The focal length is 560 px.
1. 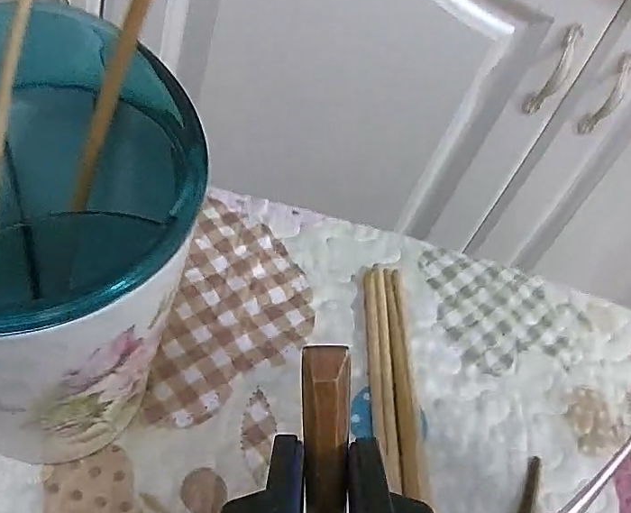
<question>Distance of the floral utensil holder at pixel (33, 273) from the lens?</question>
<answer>The distance between the lens and the floral utensil holder at pixel (33, 273) is 16.2 cm.</answer>
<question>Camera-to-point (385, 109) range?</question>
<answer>The camera's distance to point (385, 109) comes out to 51.9 cm.</answer>
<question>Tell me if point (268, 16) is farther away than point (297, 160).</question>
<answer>No</answer>
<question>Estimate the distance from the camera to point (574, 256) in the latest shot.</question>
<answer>From the lens, point (574, 256) in the latest shot is about 68.3 cm away.</answer>
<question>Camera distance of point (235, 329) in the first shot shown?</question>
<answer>In camera coordinates, point (235, 329) in the first shot shown has a depth of 27.2 cm.</answer>
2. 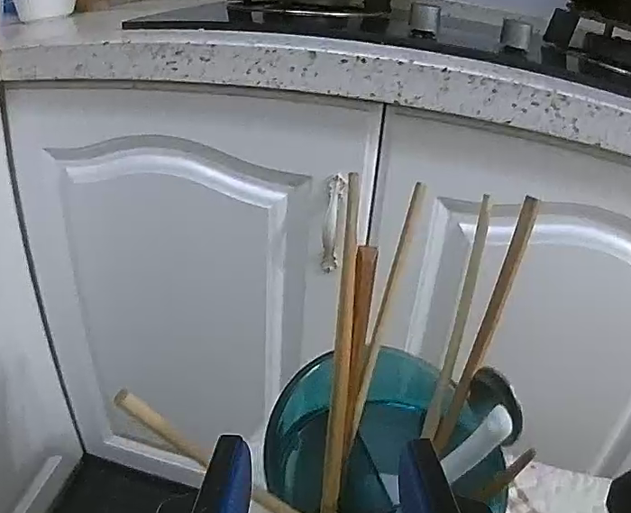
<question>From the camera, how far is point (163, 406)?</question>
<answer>Point (163, 406) appears at a camera distance of 77.4 cm.</answer>
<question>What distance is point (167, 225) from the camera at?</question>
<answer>From the lens, point (167, 225) is about 61.1 cm away.</answer>
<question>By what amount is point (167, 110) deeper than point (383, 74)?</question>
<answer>Measured from the camera, point (167, 110) sits behind point (383, 74) by 8.5 cm.</answer>
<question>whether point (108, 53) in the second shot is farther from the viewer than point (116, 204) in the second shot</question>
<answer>No</answer>
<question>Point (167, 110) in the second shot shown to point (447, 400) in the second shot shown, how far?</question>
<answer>The Euclidean distance from point (167, 110) in the second shot shown to point (447, 400) in the second shot shown measures 40.8 cm.</answer>
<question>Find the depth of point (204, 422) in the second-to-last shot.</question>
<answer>The camera's distance to point (204, 422) in the second-to-last shot comes out to 23.3 cm.</answer>
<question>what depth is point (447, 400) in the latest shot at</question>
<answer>The camera is separated from point (447, 400) in the latest shot by 28.0 cm.</answer>
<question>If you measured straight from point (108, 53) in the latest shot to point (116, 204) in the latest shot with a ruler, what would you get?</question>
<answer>The vector from point (108, 53) in the latest shot to point (116, 204) in the latest shot has a length of 18.4 cm.</answer>
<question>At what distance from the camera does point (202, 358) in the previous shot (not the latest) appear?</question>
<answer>The distance from the camera to point (202, 358) in the previous shot (not the latest) is 25.6 cm.</answer>
